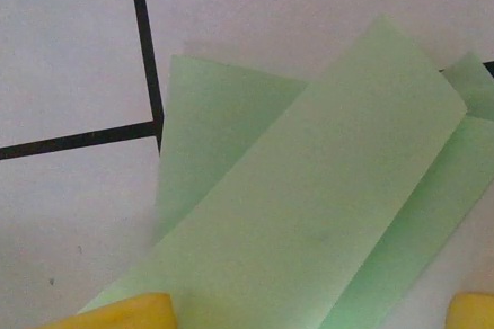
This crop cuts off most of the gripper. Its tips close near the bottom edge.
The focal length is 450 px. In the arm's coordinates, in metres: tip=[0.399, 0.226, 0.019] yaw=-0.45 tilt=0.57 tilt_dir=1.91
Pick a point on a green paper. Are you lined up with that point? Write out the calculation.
Green paper: pixel (315, 247)
Where the gripper would land: (315, 311)
Gap right in the image ≈ 0.000 m
Gap up in the image ≈ 0.013 m
Image right, in the arm's axes = (cos(yaw), sin(yaw)) = (cos(-0.45), sin(-0.45)) = (0.900, -0.435)
Image up, in the arm's axes = (-sin(yaw), cos(yaw)) = (0.435, 0.900)
Move = gap right * image right + gap up * image up = 0.000 * (0.900, -0.435) + 0.013 * (0.435, 0.900) = (0.006, 0.012) m
Target = tip + move = (0.399, 0.226) + (0.006, 0.012) = (0.405, 0.238) m
Length of the move = sqrt(0.006^2 + 0.012^2) = 0.013 m
Lined up (within 0.02 m)? 0.013 < 0.02, so yes
